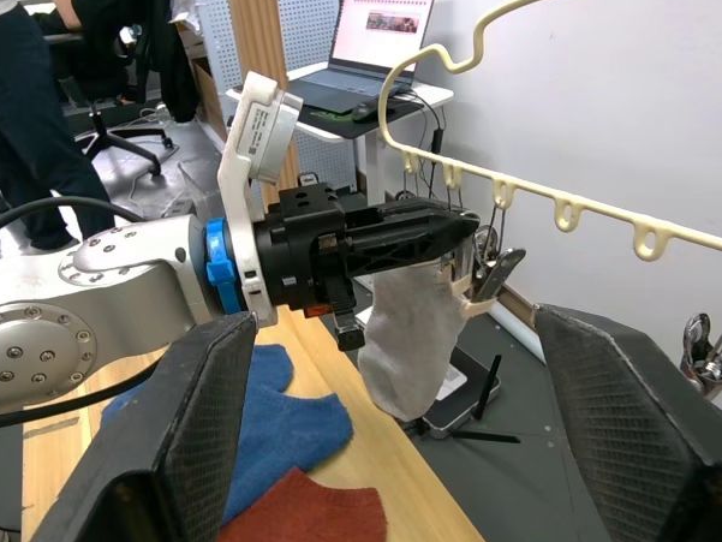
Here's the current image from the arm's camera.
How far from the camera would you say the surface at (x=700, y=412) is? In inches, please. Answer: 2.5 in.
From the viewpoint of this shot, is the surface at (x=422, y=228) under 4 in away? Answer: No.
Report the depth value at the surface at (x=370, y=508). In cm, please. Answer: 35.4 cm.
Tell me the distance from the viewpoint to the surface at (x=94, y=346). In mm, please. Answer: 207 mm.
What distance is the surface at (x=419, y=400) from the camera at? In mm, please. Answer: 349 mm.
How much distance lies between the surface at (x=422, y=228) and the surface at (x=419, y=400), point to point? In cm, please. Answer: 16.6 cm.
